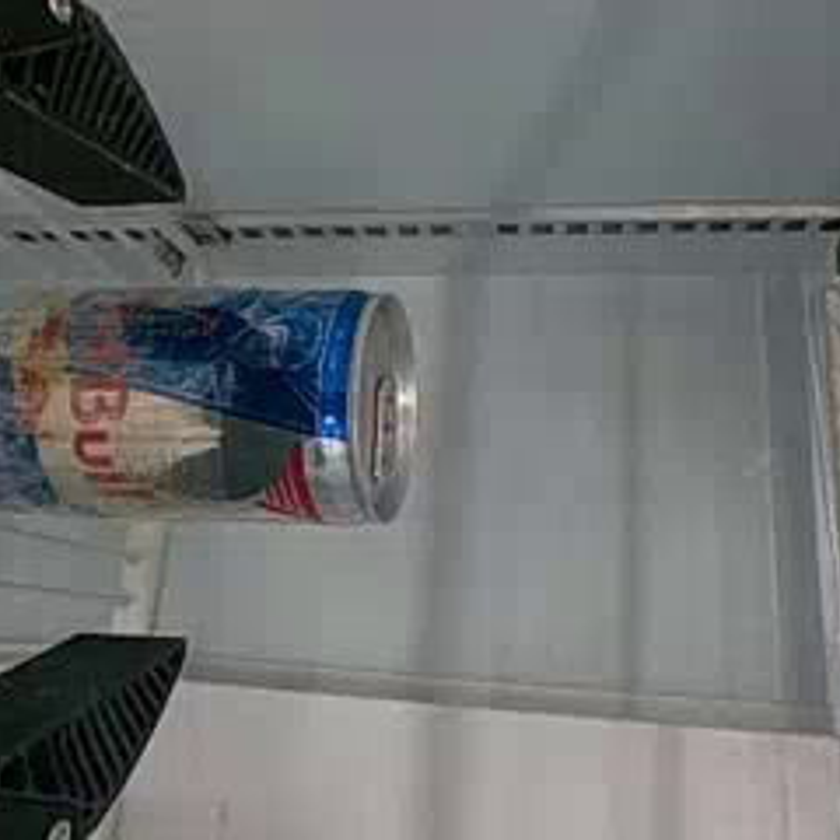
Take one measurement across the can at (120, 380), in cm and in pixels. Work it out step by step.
Physical span: about 4.8 cm
Opposite edges: (120, 292), (120, 516)
Span in the image = 516 - 292 = 224 px
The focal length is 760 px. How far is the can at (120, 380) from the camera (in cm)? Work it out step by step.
Depth = focal length * physical span / span in the image = 760 * 4.8 / 224 = 16.3 cm
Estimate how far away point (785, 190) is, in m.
0.281
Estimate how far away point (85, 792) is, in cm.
13.2
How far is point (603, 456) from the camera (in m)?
0.322
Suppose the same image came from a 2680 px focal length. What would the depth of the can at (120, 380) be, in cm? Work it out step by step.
Depth = focal length * physical span / span in the image = 2680 * 4.8 / 224 = 57.4 cm
